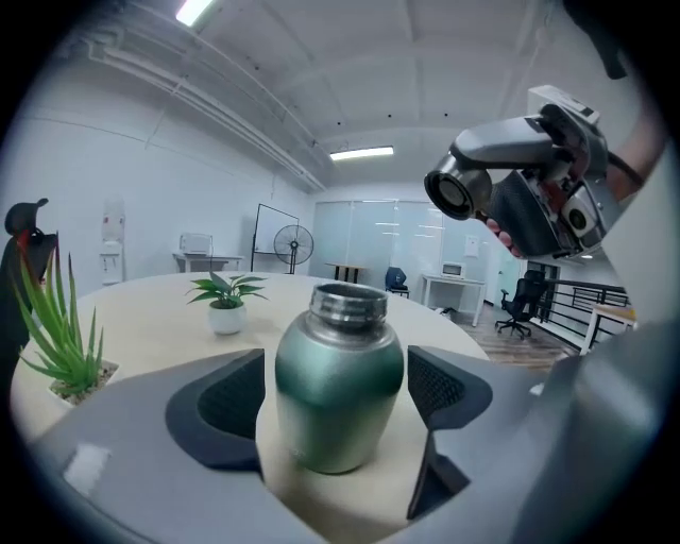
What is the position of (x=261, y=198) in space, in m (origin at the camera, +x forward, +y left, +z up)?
(2.763, 1.480, 1.400)

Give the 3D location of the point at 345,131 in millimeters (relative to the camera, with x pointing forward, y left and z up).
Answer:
(2604, -144, 2796)

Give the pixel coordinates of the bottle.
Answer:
(337, 372)

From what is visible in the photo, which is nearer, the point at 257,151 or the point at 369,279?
the point at 257,151

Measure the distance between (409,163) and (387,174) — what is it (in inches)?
23.72

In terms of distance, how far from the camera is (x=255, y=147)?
2.351 meters

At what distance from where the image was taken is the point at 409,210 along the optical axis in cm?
321.6

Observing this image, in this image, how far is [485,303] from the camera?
11.471 ft

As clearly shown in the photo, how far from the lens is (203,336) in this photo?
0.607 feet

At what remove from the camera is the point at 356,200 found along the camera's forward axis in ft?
11.986

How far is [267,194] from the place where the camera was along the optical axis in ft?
9.396

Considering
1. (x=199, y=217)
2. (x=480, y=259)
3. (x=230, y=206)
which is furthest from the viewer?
(x=480, y=259)

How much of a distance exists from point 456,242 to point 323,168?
12.301ft

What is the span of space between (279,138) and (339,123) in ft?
4.091

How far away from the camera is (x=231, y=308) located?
213 millimetres

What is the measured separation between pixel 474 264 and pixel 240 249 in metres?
4.553

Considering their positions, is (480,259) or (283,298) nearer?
(283,298)

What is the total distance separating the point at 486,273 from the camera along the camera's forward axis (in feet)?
8.695
